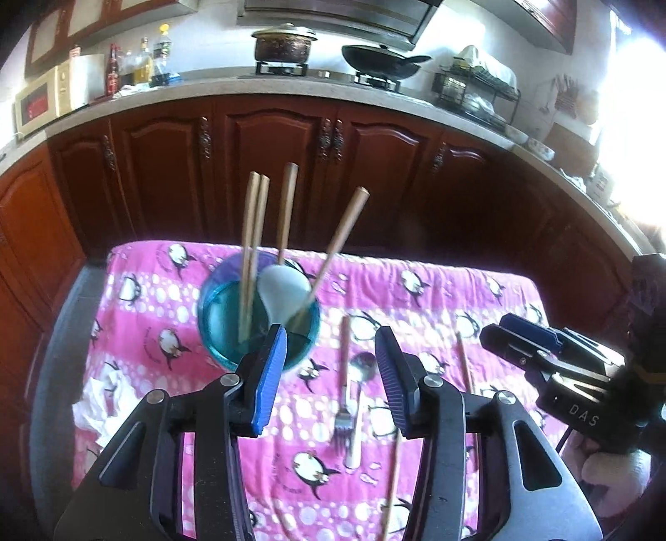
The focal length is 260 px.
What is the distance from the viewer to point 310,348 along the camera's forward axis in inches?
8.97

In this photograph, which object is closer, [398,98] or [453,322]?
[453,322]

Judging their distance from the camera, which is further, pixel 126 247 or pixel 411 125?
pixel 411 125

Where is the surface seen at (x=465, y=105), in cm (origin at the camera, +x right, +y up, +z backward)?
(70.8, 86.3, -98.0)

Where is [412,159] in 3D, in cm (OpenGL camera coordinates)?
(31.1, 42.4, -86.1)

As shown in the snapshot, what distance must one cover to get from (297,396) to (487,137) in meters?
1.093

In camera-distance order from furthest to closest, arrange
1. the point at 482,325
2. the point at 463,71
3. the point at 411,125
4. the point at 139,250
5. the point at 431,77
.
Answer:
the point at 431,77 → the point at 463,71 → the point at 411,125 → the point at 482,325 → the point at 139,250

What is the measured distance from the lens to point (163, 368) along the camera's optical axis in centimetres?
27.5

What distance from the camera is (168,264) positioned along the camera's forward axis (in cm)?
35.1

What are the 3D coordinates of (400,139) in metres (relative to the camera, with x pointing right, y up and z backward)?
(0.252, 0.473, -0.800)

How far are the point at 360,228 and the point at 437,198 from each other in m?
0.364

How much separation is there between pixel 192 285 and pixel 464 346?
453mm

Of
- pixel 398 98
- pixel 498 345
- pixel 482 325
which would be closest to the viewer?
pixel 498 345

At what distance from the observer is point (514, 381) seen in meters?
0.331

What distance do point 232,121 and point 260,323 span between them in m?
0.700

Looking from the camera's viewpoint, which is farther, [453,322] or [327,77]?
[327,77]

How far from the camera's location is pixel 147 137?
61.5 centimetres

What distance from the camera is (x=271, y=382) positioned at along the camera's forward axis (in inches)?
3.58

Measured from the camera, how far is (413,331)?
1.285 ft

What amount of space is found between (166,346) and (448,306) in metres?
0.451

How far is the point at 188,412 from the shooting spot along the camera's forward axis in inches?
2.66

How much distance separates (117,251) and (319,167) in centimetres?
68.9

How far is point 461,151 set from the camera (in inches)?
33.47
